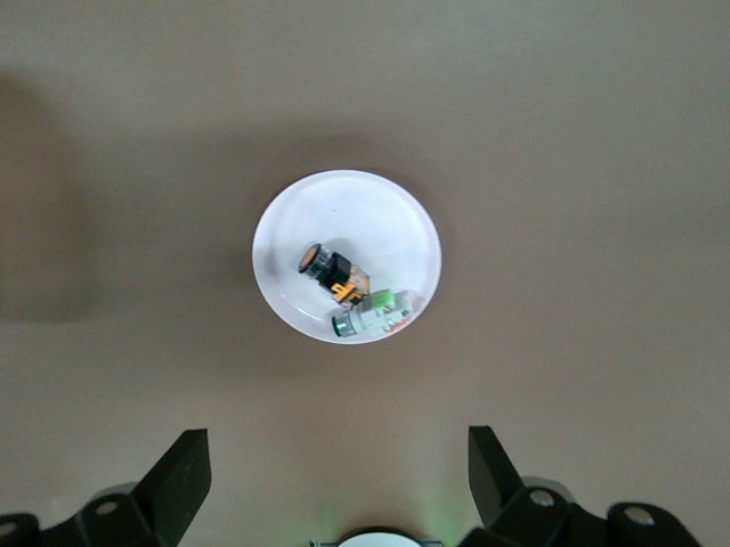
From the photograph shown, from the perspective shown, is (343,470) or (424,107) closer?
(424,107)

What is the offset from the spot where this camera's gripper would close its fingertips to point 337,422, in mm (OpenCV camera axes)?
(-26, 118, 369)

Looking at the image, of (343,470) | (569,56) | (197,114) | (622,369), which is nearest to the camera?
(569,56)

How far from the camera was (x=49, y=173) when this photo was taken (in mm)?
422

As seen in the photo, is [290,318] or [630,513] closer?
[630,513]

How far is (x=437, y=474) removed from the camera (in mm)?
562

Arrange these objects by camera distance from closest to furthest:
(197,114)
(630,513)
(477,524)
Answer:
(630,513) → (197,114) → (477,524)

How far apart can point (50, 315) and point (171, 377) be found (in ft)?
0.480

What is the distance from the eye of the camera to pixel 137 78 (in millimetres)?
386

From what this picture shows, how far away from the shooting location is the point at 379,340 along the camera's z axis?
18.41 inches

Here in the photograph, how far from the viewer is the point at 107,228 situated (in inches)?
17.41

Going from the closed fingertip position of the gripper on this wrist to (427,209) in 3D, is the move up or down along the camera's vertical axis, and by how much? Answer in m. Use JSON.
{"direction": "up", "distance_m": 0.124}

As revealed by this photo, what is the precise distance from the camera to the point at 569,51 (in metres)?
0.369

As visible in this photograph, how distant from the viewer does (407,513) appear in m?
0.592

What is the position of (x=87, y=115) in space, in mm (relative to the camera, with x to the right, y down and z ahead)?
(-256, -146, 400)

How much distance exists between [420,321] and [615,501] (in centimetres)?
38.0

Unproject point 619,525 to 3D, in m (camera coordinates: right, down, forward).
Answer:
(0.054, 0.053, 0.093)

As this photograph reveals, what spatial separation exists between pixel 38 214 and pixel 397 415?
0.439m

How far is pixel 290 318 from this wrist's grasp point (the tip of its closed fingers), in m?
0.304

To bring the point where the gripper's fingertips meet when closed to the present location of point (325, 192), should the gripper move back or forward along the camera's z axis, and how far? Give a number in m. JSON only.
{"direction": "forward", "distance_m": 0.252}

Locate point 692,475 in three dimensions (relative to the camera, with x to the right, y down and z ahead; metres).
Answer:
(0.410, 0.253, 0.552)

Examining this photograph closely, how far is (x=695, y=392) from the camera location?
502 mm

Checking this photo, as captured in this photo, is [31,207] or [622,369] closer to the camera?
[31,207]

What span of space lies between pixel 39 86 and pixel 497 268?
459 millimetres

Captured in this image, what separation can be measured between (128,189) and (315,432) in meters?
0.343

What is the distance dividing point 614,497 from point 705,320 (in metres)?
0.266

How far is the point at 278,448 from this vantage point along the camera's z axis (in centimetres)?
55.1
